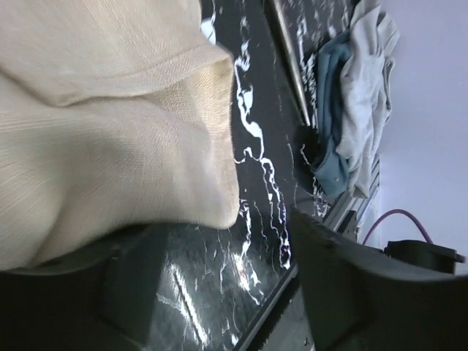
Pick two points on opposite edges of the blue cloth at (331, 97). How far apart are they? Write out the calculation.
Physical size ≈ 19.8 cm
Edge pixels: (330, 194), (332, 39)
Size in pixels = √((332 - 330)² + (194 - 39)²) = 155 px
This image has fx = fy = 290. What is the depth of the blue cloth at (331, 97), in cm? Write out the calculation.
Distance = focal length × physical size / size in pixels = 290 × 19.8 / 155 = 37.0 cm
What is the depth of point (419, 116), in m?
0.57
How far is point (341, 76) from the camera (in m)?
0.33
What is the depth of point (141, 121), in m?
0.11
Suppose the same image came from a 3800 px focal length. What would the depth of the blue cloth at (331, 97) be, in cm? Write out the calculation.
Distance = focal length × physical size / size in pixels = 3800 × 19.8 / 155 = 485.4 cm
